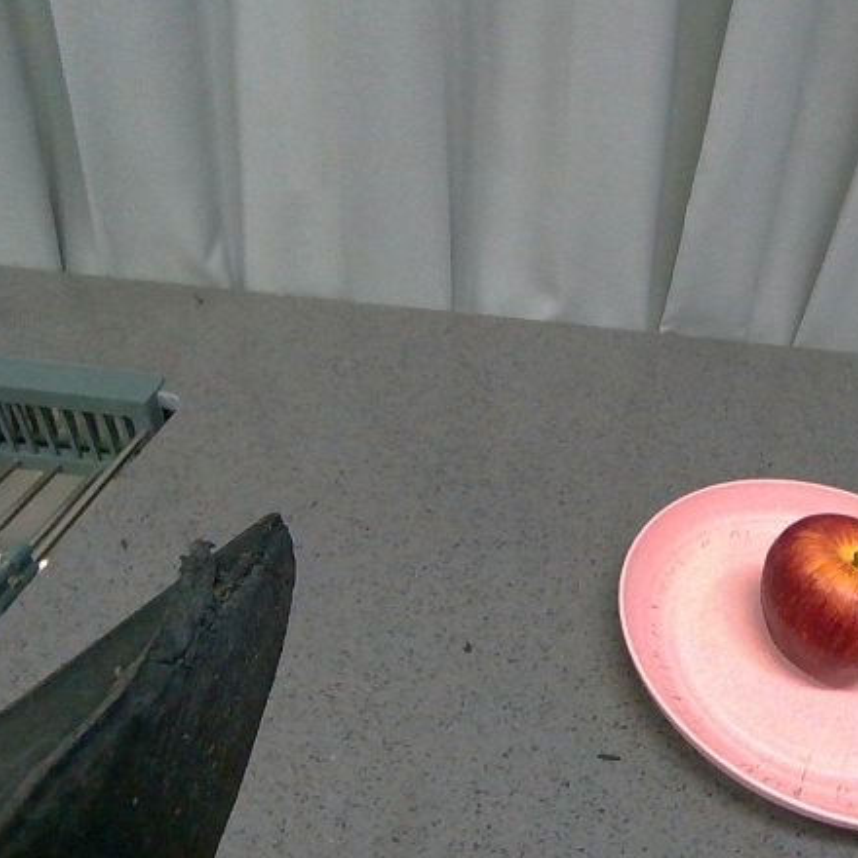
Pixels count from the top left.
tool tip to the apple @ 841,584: 13 inches
